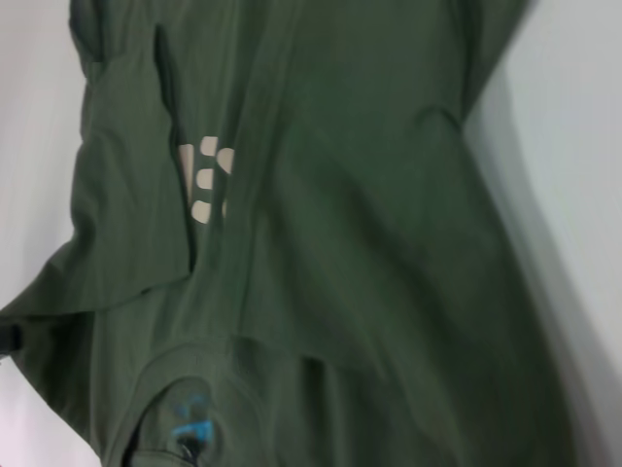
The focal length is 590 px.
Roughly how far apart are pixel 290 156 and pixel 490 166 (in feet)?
0.36

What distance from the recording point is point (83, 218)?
46.9 centimetres

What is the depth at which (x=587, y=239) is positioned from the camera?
19.4cm

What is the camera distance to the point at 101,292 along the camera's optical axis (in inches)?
17.50

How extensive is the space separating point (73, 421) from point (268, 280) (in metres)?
0.25

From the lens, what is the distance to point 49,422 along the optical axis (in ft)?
1.67

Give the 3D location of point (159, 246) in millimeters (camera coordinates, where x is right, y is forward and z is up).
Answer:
(-104, 393, -7)

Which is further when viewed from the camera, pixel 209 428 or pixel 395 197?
pixel 209 428

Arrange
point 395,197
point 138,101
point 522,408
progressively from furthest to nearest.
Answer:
point 138,101
point 395,197
point 522,408

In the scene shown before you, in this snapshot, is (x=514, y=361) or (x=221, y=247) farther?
(x=221, y=247)

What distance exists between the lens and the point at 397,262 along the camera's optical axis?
0.24 metres

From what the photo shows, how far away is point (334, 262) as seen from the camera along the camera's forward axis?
0.860 ft

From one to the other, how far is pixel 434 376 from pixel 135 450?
0.26 m

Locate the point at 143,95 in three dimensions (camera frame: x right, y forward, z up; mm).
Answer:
(-125, 427, 101)

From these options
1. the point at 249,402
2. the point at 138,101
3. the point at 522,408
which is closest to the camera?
the point at 522,408

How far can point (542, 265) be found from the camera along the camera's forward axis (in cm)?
20.4

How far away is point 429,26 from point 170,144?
215 millimetres

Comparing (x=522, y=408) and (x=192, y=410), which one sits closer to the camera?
(x=522, y=408)

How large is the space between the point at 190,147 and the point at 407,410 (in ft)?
0.76

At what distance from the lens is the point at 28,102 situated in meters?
0.66

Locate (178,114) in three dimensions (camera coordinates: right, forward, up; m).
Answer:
(-0.093, 0.399, 0.082)

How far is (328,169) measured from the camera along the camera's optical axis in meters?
0.28

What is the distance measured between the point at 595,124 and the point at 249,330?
0.18 meters
